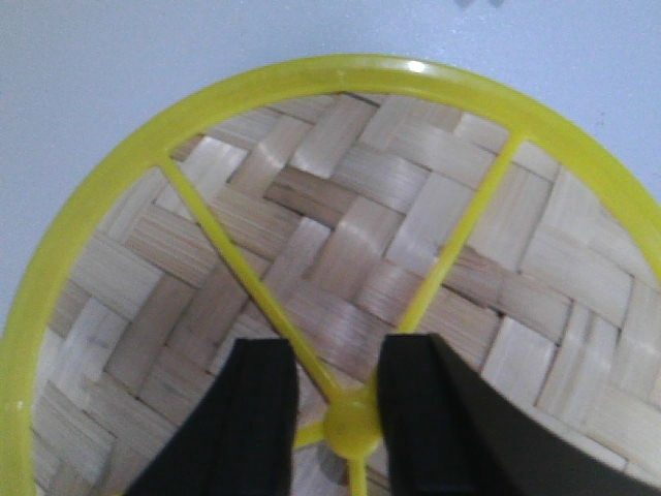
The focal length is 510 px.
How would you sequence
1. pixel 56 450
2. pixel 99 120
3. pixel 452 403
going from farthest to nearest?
pixel 99 120 > pixel 56 450 > pixel 452 403

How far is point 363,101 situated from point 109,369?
4.39 inches

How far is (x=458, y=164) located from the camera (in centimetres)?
15.9

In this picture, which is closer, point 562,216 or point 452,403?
point 452,403

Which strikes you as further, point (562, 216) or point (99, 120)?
point (99, 120)

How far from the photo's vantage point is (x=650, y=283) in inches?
6.09

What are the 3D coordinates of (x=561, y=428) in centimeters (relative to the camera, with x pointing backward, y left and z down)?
(-13.7, -6.3, 5.1)

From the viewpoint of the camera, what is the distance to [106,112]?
12.63 inches

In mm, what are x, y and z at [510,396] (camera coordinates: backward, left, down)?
(-138, -49, 43)

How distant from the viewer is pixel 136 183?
159 mm

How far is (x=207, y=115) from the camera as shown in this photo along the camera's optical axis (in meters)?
0.164

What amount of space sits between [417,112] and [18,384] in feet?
0.479

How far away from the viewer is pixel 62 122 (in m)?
0.321

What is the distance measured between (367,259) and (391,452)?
6.2cm

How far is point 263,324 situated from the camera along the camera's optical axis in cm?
14.3

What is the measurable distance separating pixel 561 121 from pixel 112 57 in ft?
0.914

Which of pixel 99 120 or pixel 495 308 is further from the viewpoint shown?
pixel 99 120

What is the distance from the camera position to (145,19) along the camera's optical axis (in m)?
0.331

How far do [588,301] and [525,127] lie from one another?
2.25 inches

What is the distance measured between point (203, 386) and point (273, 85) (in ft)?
0.311

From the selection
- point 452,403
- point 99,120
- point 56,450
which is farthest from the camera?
point 99,120

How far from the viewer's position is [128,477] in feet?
0.447

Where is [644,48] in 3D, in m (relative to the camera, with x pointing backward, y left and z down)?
(-0.304, -0.189, -0.112)
